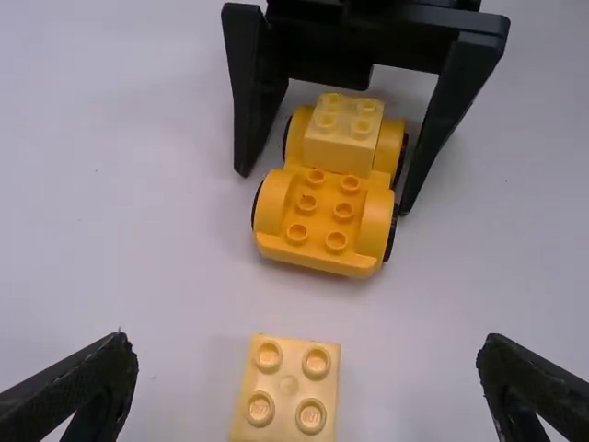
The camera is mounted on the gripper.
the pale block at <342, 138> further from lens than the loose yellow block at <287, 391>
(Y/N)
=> Y
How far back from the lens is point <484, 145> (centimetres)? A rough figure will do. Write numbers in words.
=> twenty-one centimetres
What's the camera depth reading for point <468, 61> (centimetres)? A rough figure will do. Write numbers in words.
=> fifteen centimetres
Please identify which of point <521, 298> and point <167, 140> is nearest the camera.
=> point <521, 298>
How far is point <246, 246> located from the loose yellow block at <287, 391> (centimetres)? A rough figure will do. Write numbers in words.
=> seven centimetres
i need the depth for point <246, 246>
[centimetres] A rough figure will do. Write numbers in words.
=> seventeen centimetres
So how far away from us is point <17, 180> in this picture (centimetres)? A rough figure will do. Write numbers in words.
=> twenty centimetres
